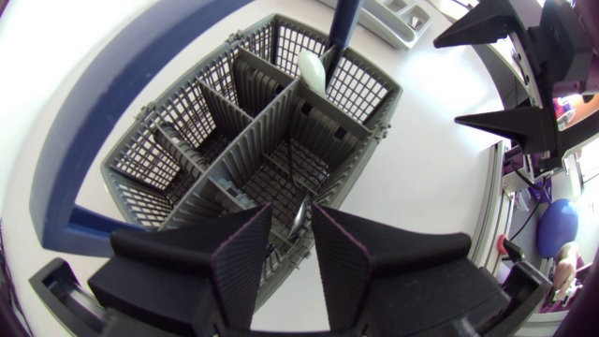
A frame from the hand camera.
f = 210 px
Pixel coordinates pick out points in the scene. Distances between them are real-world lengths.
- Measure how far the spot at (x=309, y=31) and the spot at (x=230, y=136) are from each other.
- Approx. 14.2 cm.
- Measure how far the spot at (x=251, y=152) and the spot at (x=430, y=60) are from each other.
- Approx. 45.6 cm.
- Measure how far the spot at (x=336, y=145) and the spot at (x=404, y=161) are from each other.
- Approx. 14.3 cm.
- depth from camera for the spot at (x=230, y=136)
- Approx. 23.1 cm.
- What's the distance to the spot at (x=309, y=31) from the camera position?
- Approx. 18.6 cm.
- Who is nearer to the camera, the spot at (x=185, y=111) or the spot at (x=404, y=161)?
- The spot at (x=185, y=111).
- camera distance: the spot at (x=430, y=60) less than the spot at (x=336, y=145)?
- No.
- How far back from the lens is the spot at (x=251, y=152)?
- Approx. 18.1 cm.
